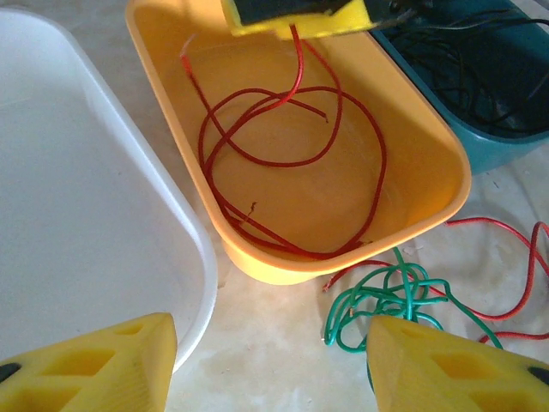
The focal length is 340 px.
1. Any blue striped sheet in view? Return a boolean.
False
2. Find a teal tray. Give the pixel, then the depth in mm.
(506, 150), 223 mm
3. Determine whether point (538, 154) is positioned at a distance of less than 200 mm from the camera. Return a boolean.
False
4. Quick sanity check: the white tray at (69, 215) more than 150 mm out from the camera? Return a boolean.
True
5. From where this photo was taken, how far away is the orange tray at (343, 262) (mm)? Use a full sentence.
The photo places the orange tray at (343, 262) at a depth of 159 mm.
